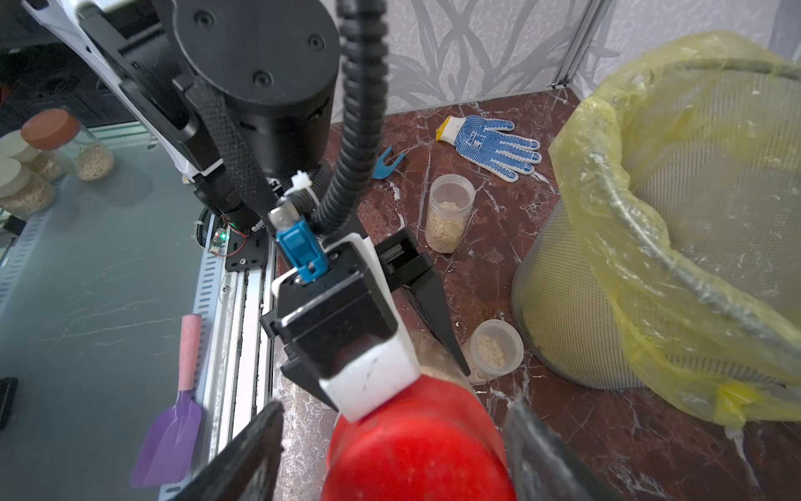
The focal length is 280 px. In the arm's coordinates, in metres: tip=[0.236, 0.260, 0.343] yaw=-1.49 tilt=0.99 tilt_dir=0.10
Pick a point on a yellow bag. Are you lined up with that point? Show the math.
Yellow bag: at (685, 131)
Spot straight below the gripper: (392, 413)
Gap right in the picture ~ 0.311 m
Gap up in the picture ~ 0.256 m
Picture right, in the arm's axes = (cos(yaw), sin(yaw)) = (cos(-1.49), sin(-1.49)) = (0.081, -0.997)
Picture up, in the arm's axes = (-sin(yaw), cos(yaw)) = (0.997, 0.081)
Move = gap right * picture right + gap up * picture up = 0.311 * (0.081, -0.997) + 0.256 * (0.997, 0.081) = (0.280, -0.289) m
Target = tip + move = (0.236, 0.260) + (0.280, -0.289) = (0.516, -0.029) m
Length of the move = sqrt(0.280**2 + (-0.289)**2) = 0.402 m
Lined up (within 0.02 m)? 0.402 >= 0.02, so no
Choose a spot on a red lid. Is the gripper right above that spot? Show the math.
Red lid: at (424, 449)
Spot straight below the gripper: (392, 413)
Gap right in the picture ~ 0.009 m
Gap up in the picture ~ -0.009 m
Picture right, in the arm's axes = (cos(yaw), sin(yaw)) = (cos(-1.49), sin(-1.49)) = (0.081, -0.997)
Picture up, in the arm's axes = (-sin(yaw), cos(yaw)) = (0.997, 0.081)
Move = gap right * picture right + gap up * picture up = 0.009 * (0.081, -0.997) + (-0.009) * (0.997, 0.081) = (-0.008, -0.010) m
Target = tip + move = (0.236, 0.260) + (-0.008, -0.010) = (0.228, 0.250) m
Length of the move = sqrt((-0.008)**2 + (-0.010)**2) = 0.013 m
Lined up (within 0.02 m)? 0.013 < 0.02, so yes
